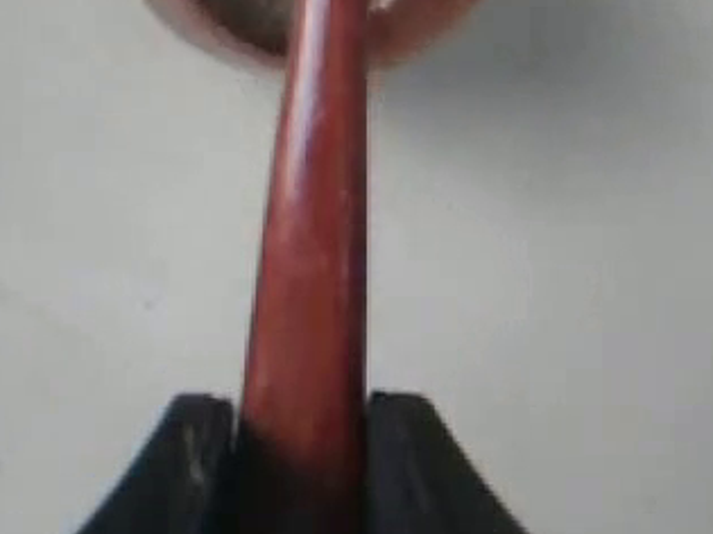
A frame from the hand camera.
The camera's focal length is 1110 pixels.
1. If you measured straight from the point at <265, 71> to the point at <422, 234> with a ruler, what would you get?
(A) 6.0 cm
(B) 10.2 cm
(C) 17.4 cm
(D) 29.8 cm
B
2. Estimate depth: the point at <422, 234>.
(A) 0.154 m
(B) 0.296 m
B
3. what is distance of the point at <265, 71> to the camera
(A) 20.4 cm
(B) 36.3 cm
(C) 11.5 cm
A
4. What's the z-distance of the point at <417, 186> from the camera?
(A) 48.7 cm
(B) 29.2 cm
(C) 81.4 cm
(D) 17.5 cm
B
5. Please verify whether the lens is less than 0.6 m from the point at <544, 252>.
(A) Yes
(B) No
A
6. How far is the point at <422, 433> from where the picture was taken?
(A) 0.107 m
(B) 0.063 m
A
